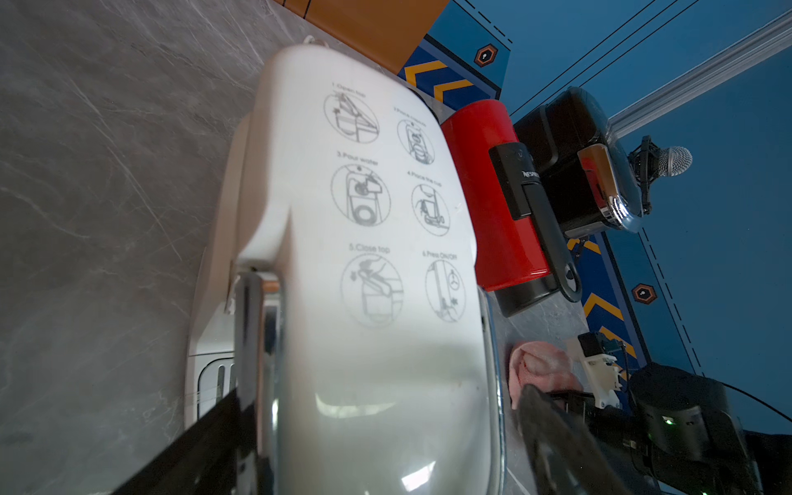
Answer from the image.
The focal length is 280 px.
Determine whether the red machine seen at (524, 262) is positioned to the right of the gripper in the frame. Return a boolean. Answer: True
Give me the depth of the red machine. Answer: Looks like 10.1 inches.
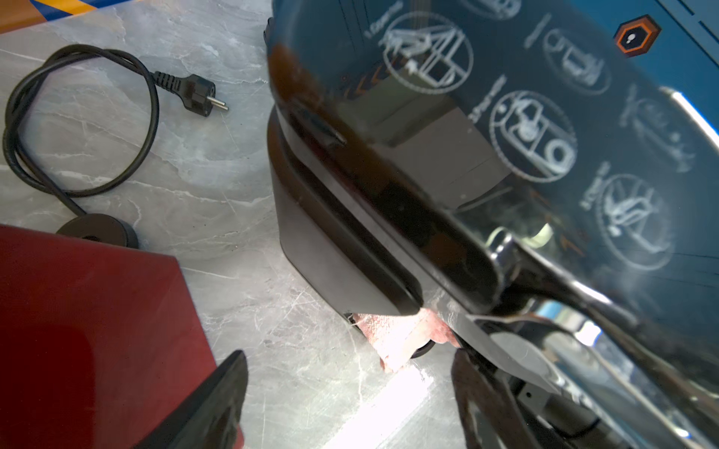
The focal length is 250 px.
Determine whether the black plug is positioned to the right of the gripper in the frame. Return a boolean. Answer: False
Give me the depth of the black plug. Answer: Looks like 10.7 inches.
